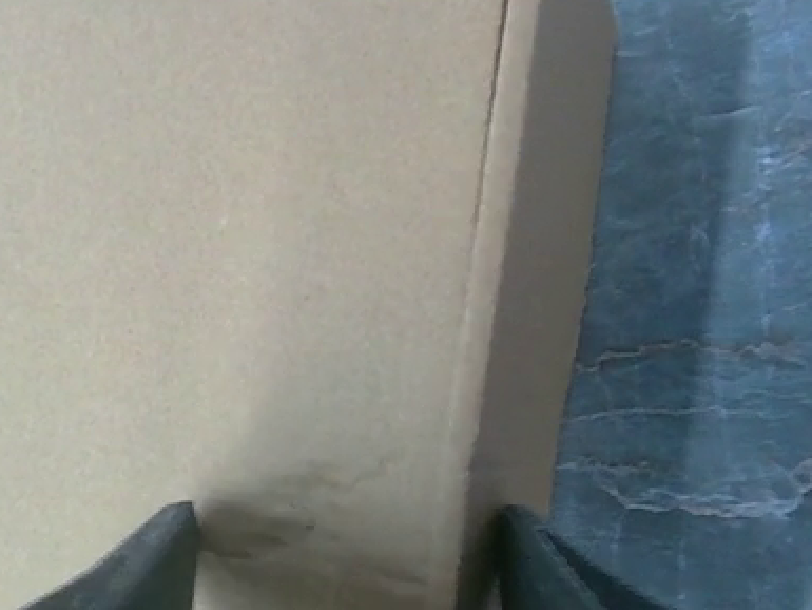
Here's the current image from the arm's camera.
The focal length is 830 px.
Operator: you're the gripper. is the cardboard at 95,237 less than 4 cm from your fingertips? Return JSON.
Robot: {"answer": false}
